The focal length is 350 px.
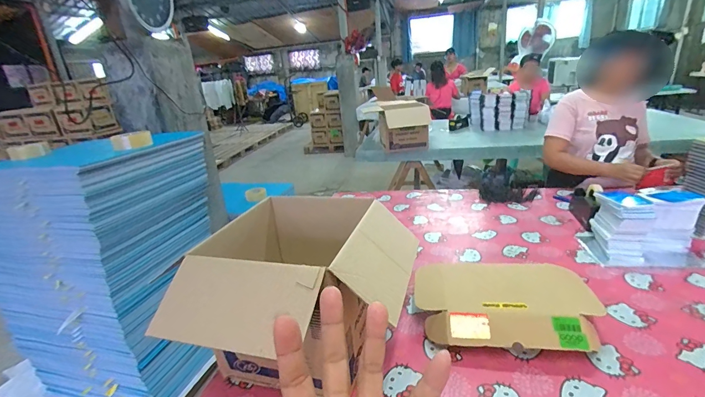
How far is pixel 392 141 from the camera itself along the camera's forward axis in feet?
7.935

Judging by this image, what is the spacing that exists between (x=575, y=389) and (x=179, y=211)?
154.4cm

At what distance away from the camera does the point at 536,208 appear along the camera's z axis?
1388mm

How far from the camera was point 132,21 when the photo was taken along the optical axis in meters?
1.557

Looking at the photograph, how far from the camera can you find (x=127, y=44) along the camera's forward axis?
1494 mm

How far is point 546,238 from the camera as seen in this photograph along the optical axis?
3.770ft

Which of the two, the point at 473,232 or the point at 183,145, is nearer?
the point at 473,232

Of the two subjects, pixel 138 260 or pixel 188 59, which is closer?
pixel 138 260

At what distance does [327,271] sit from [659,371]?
2.155 feet

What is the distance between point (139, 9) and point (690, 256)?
2264 millimetres

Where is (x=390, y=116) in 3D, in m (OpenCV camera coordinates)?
(0.259, -0.557, 2.372)

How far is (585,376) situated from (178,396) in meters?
1.629

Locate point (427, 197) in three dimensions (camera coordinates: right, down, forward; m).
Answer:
(0.343, -0.006, 1.589)

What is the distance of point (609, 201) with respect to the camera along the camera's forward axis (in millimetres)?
1027

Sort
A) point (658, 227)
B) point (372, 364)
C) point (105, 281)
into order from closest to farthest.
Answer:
1. point (372, 364)
2. point (658, 227)
3. point (105, 281)

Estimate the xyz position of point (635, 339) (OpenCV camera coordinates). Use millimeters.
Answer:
(585, 292, 719)

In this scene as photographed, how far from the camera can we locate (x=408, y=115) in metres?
2.398

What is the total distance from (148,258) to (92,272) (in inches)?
7.60

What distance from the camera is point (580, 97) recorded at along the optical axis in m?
1.495

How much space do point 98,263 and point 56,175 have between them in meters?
0.335

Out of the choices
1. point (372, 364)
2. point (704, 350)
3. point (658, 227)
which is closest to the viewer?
point (372, 364)

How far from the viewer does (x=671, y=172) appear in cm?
134.5
